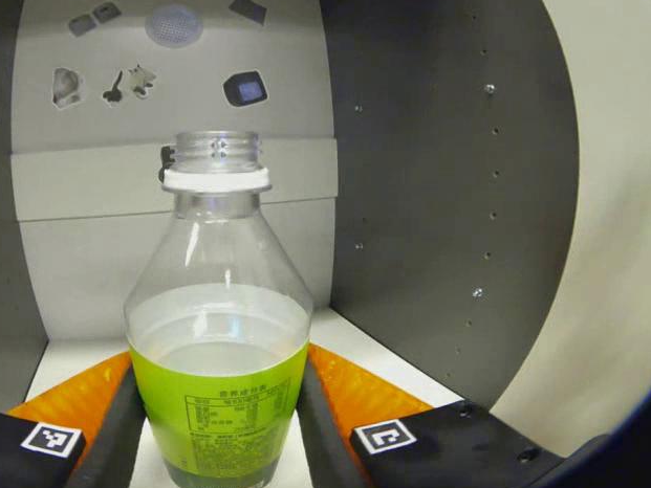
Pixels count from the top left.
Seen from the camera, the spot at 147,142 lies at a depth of 258 millimetres.
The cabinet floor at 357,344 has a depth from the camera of 352 millimetres.
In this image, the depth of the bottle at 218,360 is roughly 87 millimetres.
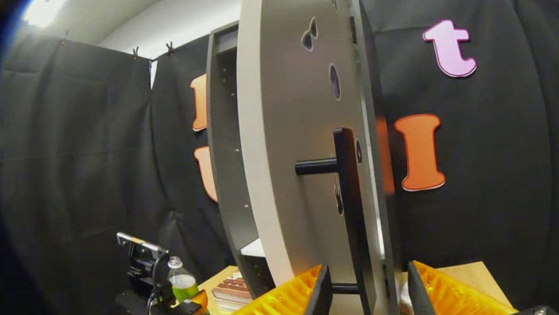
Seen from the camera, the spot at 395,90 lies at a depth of 627 millimetres.
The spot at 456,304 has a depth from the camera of 69 millimetres.
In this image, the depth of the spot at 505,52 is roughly 485 millimetres.
